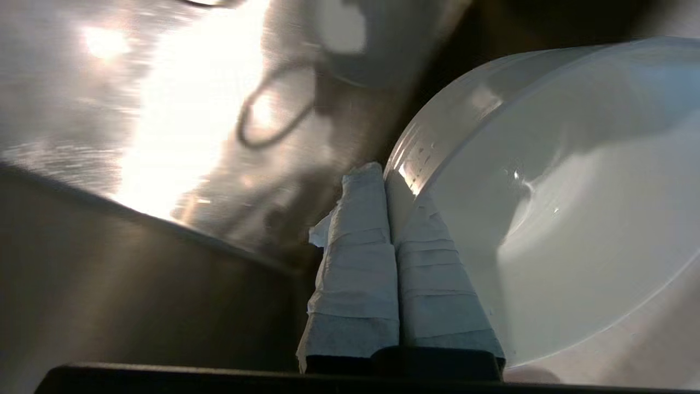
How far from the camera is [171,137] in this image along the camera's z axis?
0.350 meters

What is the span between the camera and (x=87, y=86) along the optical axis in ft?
1.043

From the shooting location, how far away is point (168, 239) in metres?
0.376

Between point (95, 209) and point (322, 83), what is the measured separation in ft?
0.862

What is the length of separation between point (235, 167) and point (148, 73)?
4.54 inches

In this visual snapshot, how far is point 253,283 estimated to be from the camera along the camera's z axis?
388 millimetres

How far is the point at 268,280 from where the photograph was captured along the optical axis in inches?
15.82

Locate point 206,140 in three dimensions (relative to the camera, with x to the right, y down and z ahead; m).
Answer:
(-0.146, -0.061, 0.357)

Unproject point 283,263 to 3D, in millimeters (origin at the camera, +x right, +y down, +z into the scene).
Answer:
(-81, 75, 426)

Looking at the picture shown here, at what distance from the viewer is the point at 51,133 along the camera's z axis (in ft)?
1.071

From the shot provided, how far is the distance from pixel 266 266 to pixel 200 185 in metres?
0.119

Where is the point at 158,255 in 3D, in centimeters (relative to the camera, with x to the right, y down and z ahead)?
(-19.5, 5.5, 35.8)

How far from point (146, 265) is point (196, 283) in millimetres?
50

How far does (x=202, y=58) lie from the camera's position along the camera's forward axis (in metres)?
0.325

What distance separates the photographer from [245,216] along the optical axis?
15.59 inches

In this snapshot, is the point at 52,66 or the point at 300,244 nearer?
the point at 52,66

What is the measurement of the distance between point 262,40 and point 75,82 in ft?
0.558

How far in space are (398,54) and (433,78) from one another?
0.043 meters

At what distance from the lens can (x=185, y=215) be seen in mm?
383
